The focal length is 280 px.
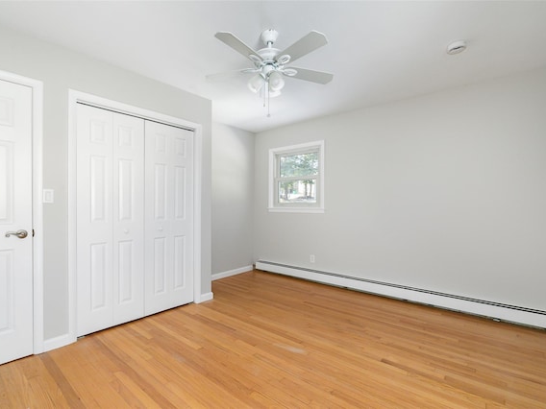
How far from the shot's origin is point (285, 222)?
16.0ft

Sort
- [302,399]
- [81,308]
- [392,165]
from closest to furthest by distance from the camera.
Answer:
[302,399], [81,308], [392,165]

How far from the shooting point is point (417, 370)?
210cm

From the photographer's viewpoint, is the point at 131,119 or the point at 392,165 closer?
the point at 131,119

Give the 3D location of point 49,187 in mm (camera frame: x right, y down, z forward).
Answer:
(-1897, -143, 2262)

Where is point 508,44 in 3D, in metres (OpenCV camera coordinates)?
(2.02, -1.37, 2.44)

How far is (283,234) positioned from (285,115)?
2014 mm

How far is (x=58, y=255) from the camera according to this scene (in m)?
2.31

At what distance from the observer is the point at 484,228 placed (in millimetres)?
3142

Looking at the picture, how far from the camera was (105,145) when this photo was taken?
103 inches

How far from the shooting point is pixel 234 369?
2051mm

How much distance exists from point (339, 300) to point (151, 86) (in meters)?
3.41

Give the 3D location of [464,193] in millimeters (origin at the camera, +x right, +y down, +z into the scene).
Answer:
(2200, -127, 3258)

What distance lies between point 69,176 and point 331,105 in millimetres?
3188

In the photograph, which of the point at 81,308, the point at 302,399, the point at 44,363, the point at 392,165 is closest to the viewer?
the point at 302,399

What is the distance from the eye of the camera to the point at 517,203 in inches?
117

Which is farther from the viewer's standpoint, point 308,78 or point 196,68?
point 196,68

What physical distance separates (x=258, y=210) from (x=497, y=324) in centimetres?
366

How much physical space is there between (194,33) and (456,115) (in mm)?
3002

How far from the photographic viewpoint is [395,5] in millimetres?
1931

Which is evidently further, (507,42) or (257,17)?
(507,42)

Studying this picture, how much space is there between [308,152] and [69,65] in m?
3.34

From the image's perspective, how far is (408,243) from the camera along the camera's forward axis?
3.64 meters
